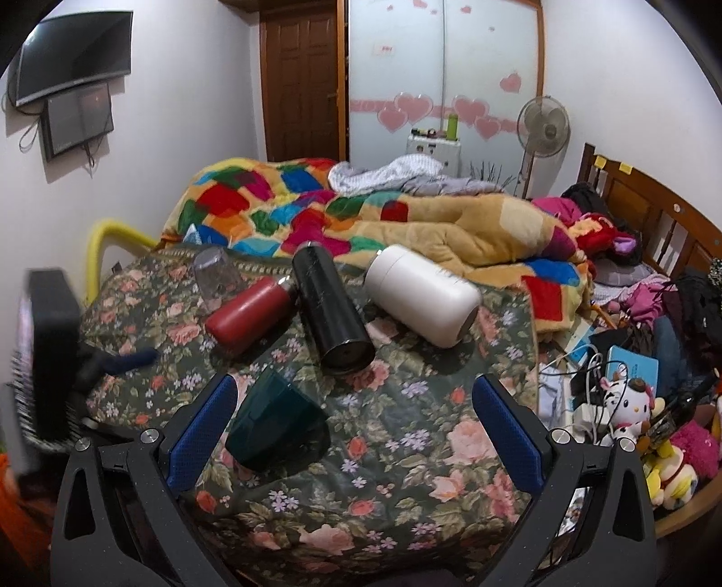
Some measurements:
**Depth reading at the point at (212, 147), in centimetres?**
177.4 cm.

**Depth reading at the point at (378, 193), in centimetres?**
82.6 cm.

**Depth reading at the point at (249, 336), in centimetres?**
30.7 cm.

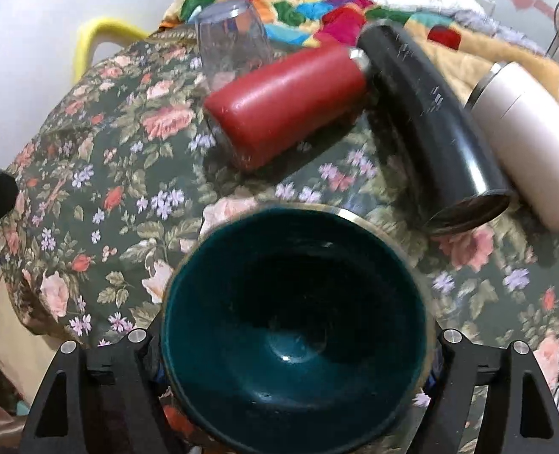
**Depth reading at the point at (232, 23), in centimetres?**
16.6 cm.

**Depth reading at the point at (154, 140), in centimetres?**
20.8 cm.

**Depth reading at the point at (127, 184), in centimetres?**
19.1 cm.

